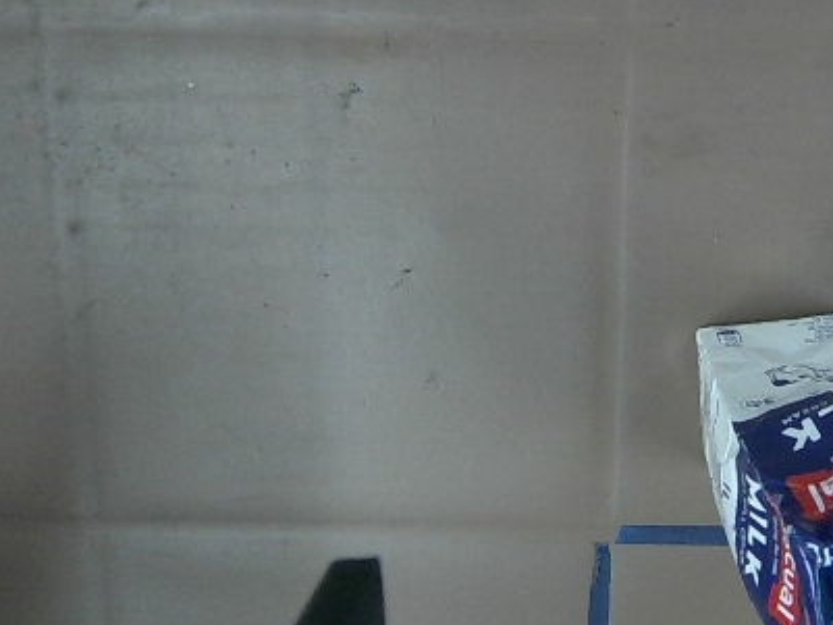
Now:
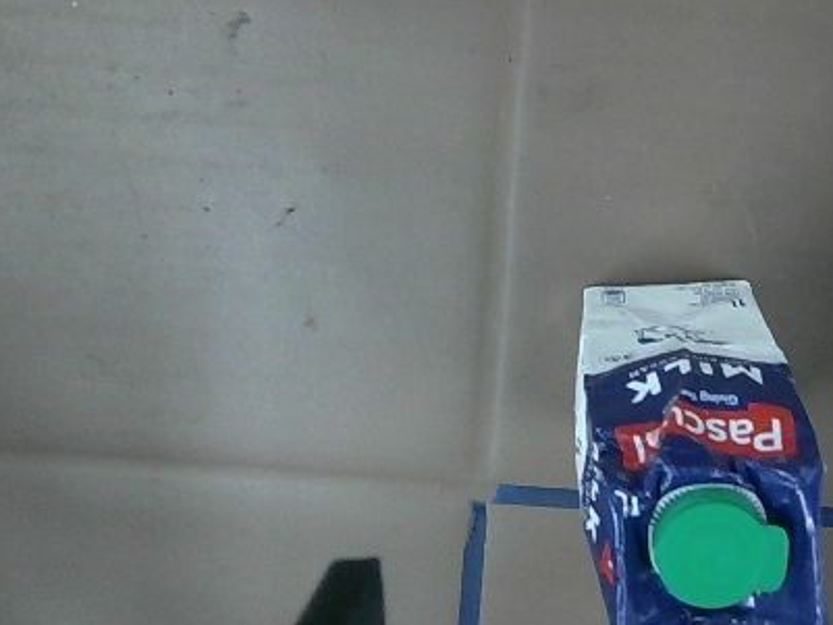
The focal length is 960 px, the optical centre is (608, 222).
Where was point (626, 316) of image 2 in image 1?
[749, 357]
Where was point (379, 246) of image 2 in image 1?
[494, 300]
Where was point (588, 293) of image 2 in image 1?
[703, 334]
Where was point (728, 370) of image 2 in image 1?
out of view
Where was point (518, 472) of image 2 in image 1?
[638, 512]
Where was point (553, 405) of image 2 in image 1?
[670, 444]
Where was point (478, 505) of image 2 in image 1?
[602, 547]
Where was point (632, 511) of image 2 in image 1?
[824, 562]
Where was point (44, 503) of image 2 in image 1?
[177, 571]
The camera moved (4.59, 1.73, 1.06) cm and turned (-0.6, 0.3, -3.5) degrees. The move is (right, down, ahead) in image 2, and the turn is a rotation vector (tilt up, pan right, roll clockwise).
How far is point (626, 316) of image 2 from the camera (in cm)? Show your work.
Same point in image 1: (749, 357)
Lens distortion: small
Corrected for the turn = (749, 357) rotated by (0.6, -0.3, 3.5) degrees = (735, 355)
Shift in x = 735 - 626 = 109 px
Pixels from centre = 735 - 608 = 127 px
Depth = (focal length * move right - pixels from centre * move ahead) / shift = (960 * 4.59 - 127 * 1.06) / 109 = (4406.4 - 134.62) / 109 = 4271.78 / 109 = 39.2 cm
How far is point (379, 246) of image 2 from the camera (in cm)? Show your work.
Same point in image 1: (494, 300)
Lens distortion: small
Corrected for the turn = (494, 300) rotated by (0.6, -0.3, 3.5) degrees = (485, 283)
Shift in x = 485 - 379 = 106 px
Pixels from centre = 485 - 608 = -123 px
Depth = (focal length * move right - pixels from centre * move ahead) / shift = (960 * 4.59 - (-123) * 1.06) / 106 = (4406.4 - (-130.38)) / 106 = 4536.78 / 106 = 42.8 cm
